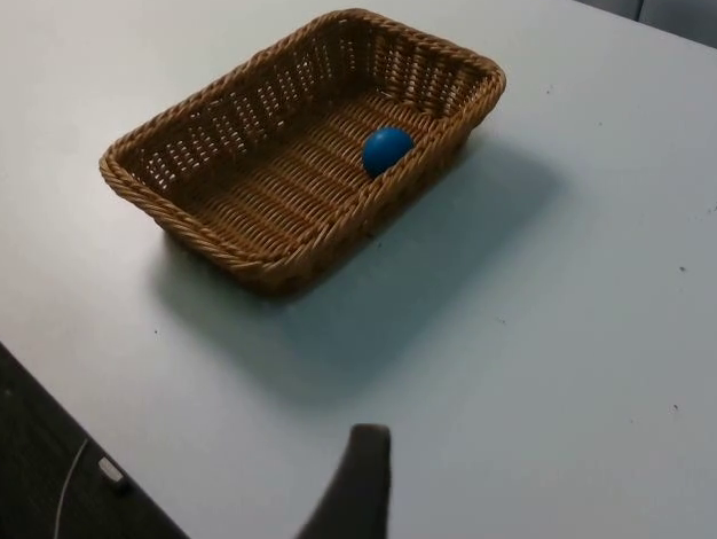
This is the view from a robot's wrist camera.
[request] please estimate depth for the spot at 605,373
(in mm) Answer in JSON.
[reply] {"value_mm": 454}
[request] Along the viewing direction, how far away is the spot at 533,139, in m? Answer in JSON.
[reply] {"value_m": 0.624}
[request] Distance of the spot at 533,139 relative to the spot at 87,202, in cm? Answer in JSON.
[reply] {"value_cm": 38.7}
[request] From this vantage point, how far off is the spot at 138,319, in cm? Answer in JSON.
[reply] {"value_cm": 50.0}
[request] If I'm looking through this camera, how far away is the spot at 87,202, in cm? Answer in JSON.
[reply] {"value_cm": 58.7}
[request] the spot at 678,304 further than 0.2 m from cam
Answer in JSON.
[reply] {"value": true}
